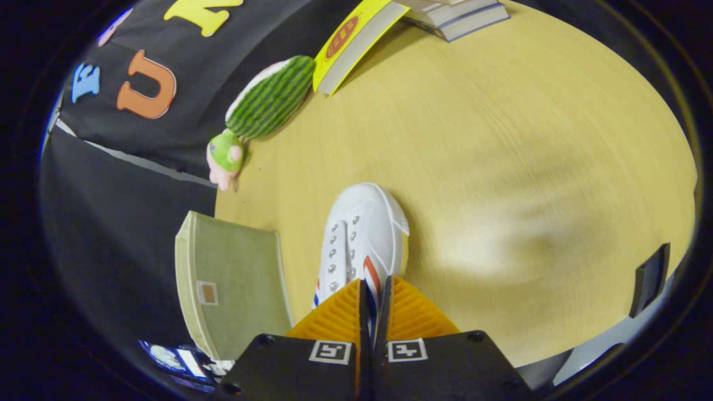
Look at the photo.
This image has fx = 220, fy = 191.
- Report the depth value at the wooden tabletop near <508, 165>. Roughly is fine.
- 0.18 meters
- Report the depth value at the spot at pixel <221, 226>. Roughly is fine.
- 0.31 meters
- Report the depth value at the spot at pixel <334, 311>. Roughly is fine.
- 0.10 meters
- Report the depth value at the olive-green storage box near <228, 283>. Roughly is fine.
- 0.27 meters
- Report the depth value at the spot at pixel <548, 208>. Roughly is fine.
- 0.14 meters
